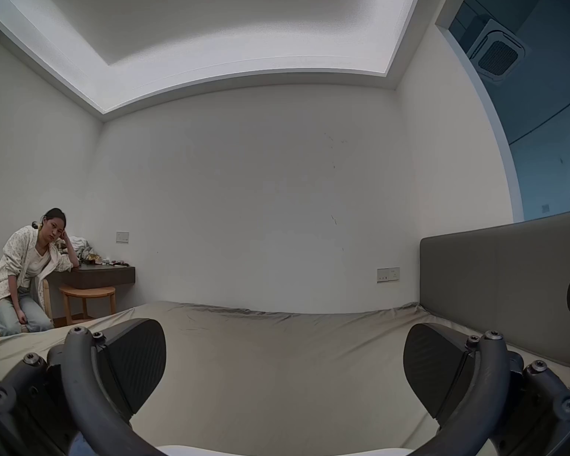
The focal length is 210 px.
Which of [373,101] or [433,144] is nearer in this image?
[433,144]

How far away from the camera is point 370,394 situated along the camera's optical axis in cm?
47.7

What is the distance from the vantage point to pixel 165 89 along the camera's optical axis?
154.9 centimetres

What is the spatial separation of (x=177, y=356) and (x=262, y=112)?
5.728 ft

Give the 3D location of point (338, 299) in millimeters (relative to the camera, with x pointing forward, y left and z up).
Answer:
(1382, -366, -497)

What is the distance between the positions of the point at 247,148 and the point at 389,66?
4.576 feet

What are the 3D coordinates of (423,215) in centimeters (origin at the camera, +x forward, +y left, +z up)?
(136.4, -103.3, 8.1)

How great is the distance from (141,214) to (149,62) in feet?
4.769

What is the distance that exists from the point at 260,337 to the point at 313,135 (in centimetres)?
142.1

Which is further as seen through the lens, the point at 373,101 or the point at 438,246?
the point at 373,101

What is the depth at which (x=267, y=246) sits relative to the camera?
1456 mm

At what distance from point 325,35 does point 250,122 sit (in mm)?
998

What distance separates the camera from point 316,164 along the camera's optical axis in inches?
58.94

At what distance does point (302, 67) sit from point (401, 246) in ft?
5.491

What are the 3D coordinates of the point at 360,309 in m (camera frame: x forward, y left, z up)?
(1.362, -0.529, -0.579)

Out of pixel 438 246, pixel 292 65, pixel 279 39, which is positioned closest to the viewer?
pixel 438 246

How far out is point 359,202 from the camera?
56.87 inches

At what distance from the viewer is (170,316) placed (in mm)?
1137

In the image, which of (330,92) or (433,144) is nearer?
(433,144)

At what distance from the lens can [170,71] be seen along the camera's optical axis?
1.471 meters

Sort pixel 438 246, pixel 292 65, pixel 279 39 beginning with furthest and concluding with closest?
1. pixel 292 65
2. pixel 279 39
3. pixel 438 246

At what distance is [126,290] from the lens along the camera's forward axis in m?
1.494

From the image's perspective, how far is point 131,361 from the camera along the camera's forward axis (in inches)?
2.35
